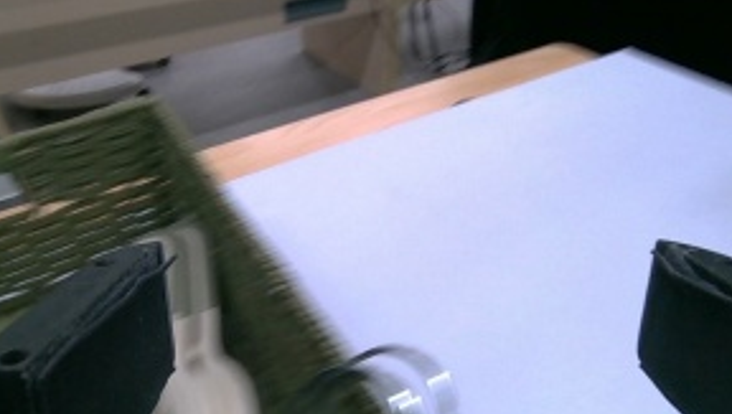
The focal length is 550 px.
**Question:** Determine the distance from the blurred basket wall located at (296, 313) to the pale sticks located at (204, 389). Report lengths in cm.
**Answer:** They're about 5.3 cm apart.

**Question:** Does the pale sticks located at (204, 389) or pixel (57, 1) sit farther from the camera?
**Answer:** Pixel (57, 1), by depth.

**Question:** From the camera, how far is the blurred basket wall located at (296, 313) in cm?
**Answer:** The camera is 21.5 cm from the blurred basket wall located at (296, 313).

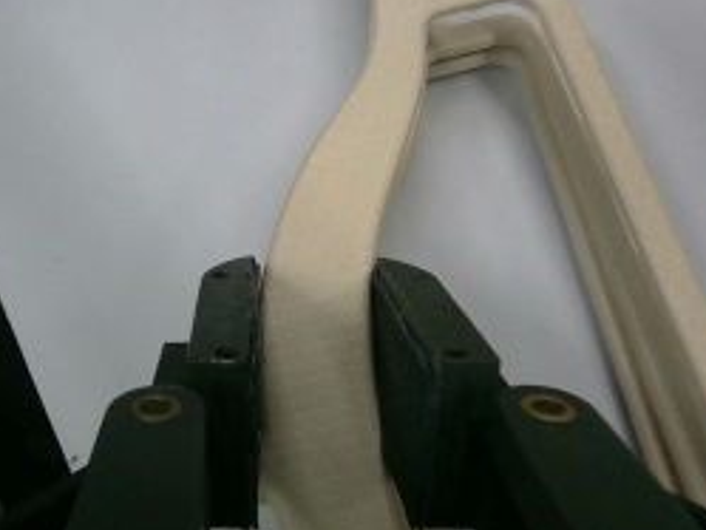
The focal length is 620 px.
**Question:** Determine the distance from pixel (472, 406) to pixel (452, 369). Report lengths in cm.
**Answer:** They're about 0.5 cm apart.

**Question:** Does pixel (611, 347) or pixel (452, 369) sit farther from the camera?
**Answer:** Pixel (611, 347), by depth.

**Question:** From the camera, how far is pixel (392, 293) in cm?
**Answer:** The camera is 8.7 cm from pixel (392, 293).

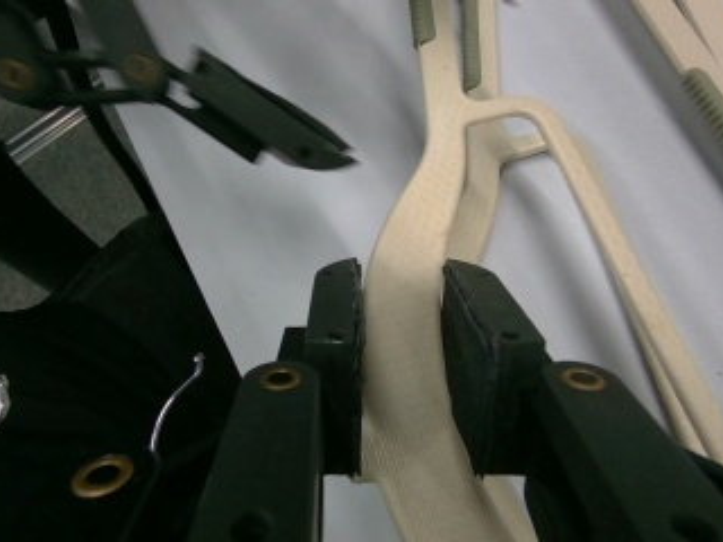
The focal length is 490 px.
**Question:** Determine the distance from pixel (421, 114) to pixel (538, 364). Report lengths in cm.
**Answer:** They're about 12.3 cm apart.

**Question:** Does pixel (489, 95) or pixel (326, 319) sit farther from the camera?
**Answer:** Pixel (489, 95), by depth.

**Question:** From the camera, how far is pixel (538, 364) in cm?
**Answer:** The camera is 6.9 cm from pixel (538, 364).

